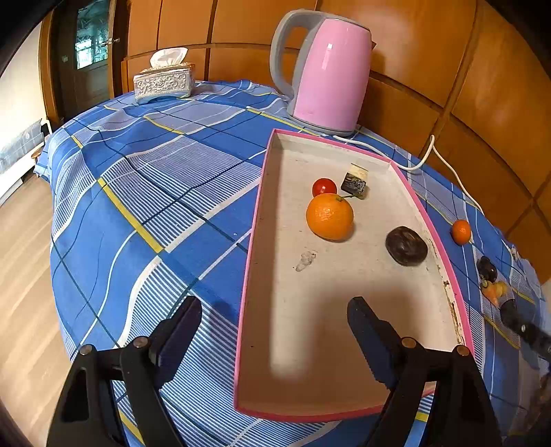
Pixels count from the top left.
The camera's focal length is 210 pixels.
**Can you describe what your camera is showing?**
A table covered with a checked cloth holds a tray with a few fruit-like items in it, with a kettle and a tissue box behind it and more small items off to the right.

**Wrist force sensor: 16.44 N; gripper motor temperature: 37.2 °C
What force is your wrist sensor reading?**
My wrist force sensor reads 16.44 N.

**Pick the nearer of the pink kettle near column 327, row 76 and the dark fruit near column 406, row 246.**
dark fruit

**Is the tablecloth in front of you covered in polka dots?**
No, it has a plaid pattern.

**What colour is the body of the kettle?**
The kettle's body is pink.

